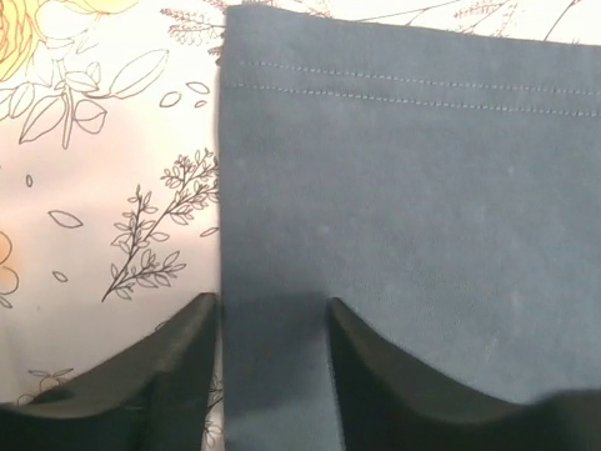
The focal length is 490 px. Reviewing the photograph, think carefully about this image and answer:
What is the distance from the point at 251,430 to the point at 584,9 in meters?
0.167

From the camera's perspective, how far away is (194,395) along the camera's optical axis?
0.349 ft

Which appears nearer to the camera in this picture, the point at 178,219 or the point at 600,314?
the point at 178,219

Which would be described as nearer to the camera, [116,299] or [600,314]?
[116,299]

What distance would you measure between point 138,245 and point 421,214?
0.088 metres

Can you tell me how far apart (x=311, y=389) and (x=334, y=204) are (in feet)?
0.198

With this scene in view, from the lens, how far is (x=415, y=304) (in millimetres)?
159

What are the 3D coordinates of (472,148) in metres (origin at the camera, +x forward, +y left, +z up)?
(0.155, -0.053, 0.024)

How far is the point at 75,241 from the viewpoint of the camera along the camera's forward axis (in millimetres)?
143

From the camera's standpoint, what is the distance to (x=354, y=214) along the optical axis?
153 millimetres

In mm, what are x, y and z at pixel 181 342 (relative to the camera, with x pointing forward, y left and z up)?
(102, 25, -25)

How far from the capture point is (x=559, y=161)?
0.159m

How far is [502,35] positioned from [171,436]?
0.471 ft

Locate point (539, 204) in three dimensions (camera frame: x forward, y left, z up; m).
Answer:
(0.160, -0.076, 0.007)

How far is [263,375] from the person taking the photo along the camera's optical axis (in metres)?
0.155

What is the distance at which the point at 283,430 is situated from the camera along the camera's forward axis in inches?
6.23

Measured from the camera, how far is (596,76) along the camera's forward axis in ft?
0.516

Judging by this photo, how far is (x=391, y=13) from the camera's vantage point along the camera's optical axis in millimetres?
147

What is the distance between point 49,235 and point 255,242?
62 mm

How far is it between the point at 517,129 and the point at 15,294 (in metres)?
0.162
